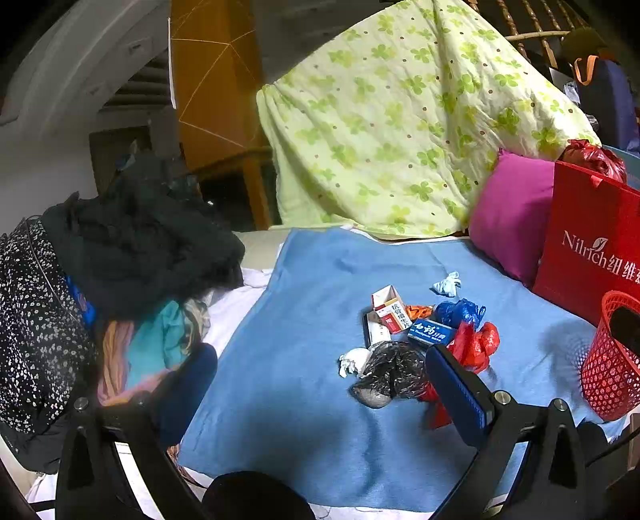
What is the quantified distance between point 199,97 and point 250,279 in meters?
0.930

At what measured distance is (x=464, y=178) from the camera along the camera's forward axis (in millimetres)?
866

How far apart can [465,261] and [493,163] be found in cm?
44.2

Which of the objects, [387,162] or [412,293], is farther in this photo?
[387,162]

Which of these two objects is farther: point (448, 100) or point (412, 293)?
point (448, 100)

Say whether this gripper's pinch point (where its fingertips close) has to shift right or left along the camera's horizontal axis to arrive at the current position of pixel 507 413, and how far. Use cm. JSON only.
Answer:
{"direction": "right", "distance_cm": 6.0}

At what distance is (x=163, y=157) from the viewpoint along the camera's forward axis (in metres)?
3.550

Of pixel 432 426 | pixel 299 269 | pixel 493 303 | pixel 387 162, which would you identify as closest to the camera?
pixel 432 426

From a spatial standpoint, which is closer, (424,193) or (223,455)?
(223,455)

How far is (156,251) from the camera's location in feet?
1.974

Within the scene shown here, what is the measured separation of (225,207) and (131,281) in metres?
0.710

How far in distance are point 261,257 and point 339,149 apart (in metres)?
0.606

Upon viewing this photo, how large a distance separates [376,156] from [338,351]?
903 mm

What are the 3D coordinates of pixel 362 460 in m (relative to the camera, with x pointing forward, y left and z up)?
(0.255, -0.057, -0.249)

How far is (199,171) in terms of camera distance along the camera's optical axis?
101.9 centimetres

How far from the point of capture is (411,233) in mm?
917

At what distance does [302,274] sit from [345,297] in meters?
0.189

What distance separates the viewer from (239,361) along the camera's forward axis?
0.464 m

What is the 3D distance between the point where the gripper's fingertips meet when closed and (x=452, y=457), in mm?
280

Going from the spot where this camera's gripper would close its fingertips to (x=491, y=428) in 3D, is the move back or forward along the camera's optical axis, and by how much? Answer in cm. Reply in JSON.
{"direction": "back", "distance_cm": 8.1}

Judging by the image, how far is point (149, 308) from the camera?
19.95 inches

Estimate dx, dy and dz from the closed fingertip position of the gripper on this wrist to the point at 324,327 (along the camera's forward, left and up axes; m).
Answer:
(0.394, -0.010, -0.081)

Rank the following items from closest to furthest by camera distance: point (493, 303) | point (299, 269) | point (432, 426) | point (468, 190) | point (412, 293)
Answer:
point (432, 426) → point (493, 303) → point (412, 293) → point (299, 269) → point (468, 190)

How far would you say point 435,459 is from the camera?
8.74 inches

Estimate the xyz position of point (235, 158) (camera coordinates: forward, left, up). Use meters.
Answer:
(0.962, 0.373, 0.517)

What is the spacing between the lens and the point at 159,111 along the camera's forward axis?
319.6cm

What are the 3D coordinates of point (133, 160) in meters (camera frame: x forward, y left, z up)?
(2.983, 3.229, 1.966)
